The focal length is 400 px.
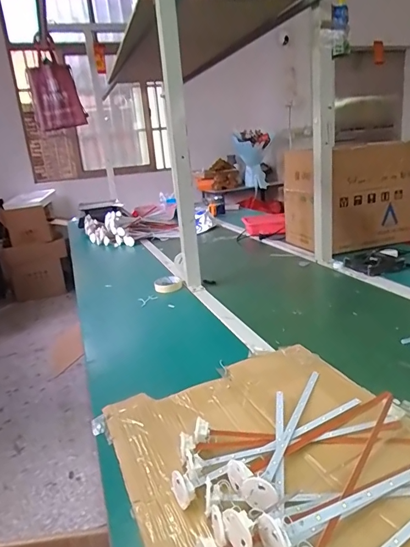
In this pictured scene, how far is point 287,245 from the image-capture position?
1570 millimetres

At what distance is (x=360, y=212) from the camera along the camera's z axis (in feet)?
4.542

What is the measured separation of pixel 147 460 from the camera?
515 millimetres

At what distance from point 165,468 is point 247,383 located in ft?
0.666

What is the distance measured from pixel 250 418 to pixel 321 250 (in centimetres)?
86.7

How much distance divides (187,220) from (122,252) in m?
0.868

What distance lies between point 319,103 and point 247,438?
1.059 m

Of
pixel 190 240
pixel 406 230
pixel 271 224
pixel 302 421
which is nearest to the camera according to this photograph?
pixel 302 421

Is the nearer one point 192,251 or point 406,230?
point 192,251

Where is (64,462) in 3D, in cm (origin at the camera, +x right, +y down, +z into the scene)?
(-57.1, 76.8, 163.9)

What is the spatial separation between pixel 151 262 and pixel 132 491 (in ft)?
4.420

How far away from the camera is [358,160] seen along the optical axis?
52.80 inches

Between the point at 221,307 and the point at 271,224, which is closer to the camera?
the point at 221,307

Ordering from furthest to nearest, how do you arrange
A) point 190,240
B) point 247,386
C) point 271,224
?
point 271,224, point 190,240, point 247,386

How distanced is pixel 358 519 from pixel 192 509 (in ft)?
0.566

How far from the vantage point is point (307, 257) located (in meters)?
1.414

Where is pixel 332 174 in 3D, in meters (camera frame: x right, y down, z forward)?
(0.414, -0.321, 1.304)

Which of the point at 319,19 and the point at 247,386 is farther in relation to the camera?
the point at 319,19

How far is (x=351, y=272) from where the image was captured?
3.904 feet

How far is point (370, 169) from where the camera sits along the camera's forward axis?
4.478 ft

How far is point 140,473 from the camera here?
1.628ft

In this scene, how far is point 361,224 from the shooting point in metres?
1.395

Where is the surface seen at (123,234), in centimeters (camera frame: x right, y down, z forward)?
(-38.7, -18.6, 190.8)
